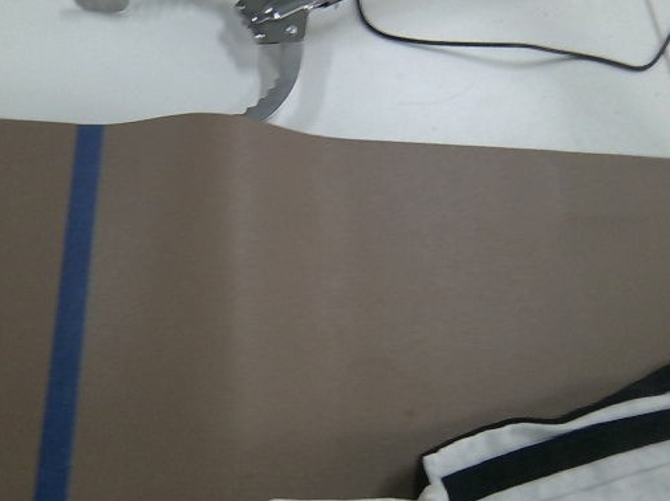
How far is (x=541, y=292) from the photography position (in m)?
0.268

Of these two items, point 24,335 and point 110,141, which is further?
point 110,141

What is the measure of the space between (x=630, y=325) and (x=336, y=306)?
0.131 metres

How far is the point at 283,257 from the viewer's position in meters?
0.246

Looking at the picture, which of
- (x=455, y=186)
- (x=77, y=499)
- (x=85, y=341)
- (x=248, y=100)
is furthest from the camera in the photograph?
(x=248, y=100)

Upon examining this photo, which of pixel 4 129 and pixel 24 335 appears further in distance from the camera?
pixel 4 129

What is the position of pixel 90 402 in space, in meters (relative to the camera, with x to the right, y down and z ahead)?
(-0.083, 0.052, 0.205)

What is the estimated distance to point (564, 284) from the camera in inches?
10.76

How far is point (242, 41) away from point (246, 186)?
0.710ft

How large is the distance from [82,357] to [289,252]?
87 mm

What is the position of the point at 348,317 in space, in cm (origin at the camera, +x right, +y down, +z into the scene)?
(0.5, 2.6, 24.2)

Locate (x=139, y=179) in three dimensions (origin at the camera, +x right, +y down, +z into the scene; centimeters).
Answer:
(-7.8, -2.9, 24.6)

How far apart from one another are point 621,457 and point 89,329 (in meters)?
0.207

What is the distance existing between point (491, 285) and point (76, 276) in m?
0.166

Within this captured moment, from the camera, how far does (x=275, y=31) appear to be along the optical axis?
405mm

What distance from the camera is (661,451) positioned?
0.248m

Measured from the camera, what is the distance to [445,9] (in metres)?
0.492

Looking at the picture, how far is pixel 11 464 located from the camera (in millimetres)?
191

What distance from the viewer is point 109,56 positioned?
1.337 feet

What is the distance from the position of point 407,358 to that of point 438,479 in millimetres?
46

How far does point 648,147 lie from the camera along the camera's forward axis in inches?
18.72

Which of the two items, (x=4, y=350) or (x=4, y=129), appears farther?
(x=4, y=129)

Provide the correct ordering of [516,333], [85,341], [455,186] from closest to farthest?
[85,341], [516,333], [455,186]
